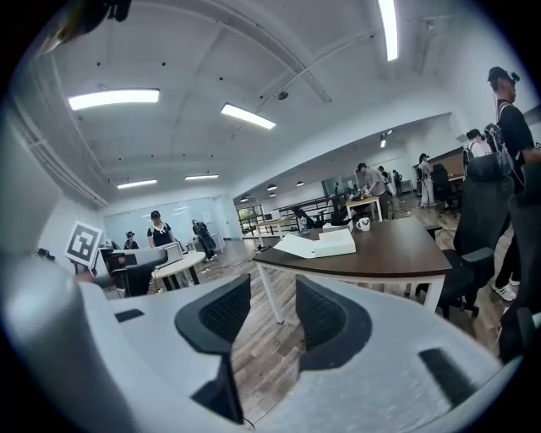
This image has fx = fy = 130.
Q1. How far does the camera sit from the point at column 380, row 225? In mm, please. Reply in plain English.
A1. Around 861 millimetres.

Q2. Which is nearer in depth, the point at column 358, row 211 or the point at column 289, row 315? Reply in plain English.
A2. Going with the point at column 289, row 315.

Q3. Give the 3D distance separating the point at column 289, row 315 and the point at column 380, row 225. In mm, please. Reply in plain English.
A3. Looks like 1228 millimetres.

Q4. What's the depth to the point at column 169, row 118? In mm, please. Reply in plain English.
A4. That's 2098 millimetres.

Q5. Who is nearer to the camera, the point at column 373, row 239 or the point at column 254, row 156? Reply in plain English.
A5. The point at column 373, row 239.

